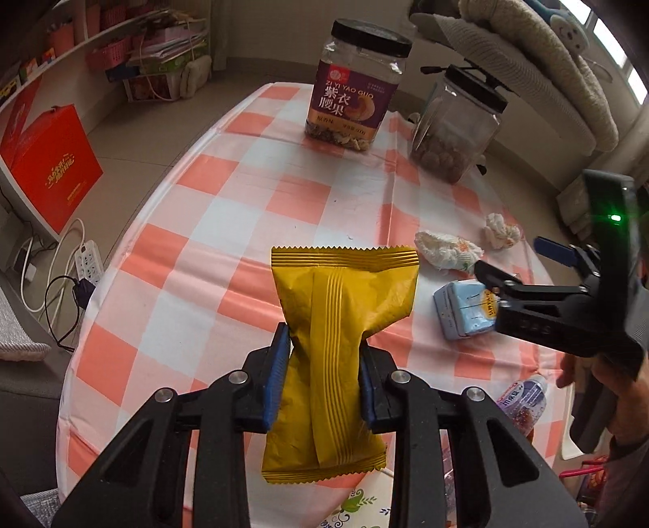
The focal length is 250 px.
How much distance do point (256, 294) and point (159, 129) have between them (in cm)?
85.9

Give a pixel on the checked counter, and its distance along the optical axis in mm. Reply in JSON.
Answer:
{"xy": [227, 228], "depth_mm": 223}

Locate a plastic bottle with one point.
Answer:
(521, 402)

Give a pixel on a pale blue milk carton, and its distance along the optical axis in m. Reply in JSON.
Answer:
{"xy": [463, 313], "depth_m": 0.192}

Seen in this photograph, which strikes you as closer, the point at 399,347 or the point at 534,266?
the point at 399,347

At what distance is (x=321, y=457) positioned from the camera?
7.8cm

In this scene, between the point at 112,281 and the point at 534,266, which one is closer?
the point at 112,281

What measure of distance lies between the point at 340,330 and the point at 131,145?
0.946 m

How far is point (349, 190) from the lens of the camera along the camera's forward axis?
26.9cm

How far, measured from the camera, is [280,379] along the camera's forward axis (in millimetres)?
89

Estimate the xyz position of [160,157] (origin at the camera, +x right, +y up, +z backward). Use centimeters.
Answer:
(-48.6, 34.1, -59.5)

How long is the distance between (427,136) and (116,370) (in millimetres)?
437

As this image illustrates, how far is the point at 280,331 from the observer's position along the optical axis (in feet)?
0.347

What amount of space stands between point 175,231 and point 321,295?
0.604ft

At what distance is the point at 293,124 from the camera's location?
31.0cm

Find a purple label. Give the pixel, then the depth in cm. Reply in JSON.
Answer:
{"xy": [353, 110], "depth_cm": 25.2}

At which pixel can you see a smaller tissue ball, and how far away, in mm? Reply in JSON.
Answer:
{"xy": [501, 232], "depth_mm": 258}

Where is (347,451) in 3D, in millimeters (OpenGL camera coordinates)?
(11, -72, -79)

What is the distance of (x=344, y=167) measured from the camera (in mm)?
286

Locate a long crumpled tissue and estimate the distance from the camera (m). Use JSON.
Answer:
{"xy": [446, 254], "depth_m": 0.228}

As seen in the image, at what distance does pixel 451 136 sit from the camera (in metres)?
0.265

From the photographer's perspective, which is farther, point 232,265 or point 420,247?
point 420,247

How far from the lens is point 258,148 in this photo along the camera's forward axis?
0.279m
